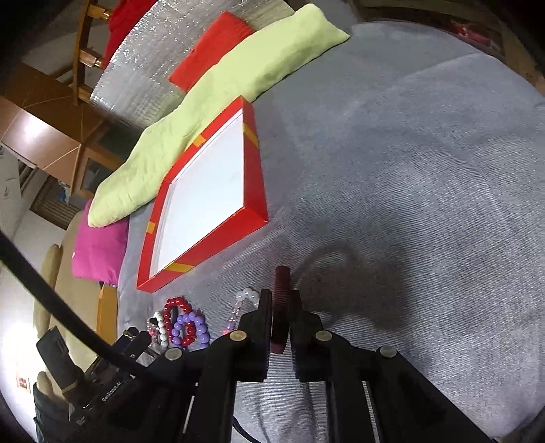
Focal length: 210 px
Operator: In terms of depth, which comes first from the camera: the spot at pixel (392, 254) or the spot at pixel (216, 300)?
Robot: spot at pixel (392, 254)
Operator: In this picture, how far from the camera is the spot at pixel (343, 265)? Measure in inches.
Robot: 4.9
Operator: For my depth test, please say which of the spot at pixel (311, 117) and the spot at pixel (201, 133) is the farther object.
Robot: spot at pixel (201, 133)
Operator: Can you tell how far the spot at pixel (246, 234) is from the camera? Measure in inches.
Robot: 7.5
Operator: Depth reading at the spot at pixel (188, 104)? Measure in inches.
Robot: 14.9
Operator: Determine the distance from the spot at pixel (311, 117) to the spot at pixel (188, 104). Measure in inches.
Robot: 13.7
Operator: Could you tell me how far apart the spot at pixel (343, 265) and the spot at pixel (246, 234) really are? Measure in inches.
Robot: 3.8
